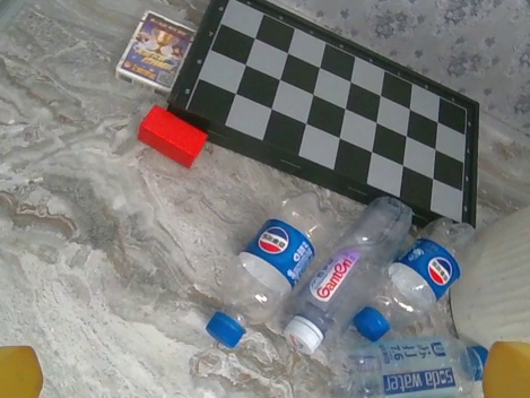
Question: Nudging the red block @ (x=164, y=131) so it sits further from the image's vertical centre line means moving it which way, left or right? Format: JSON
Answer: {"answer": "left"}

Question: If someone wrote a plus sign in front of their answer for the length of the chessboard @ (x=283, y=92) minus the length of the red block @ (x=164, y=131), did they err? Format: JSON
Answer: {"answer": "no"}

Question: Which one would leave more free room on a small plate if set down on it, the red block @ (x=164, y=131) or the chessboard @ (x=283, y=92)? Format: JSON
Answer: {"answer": "the red block"}

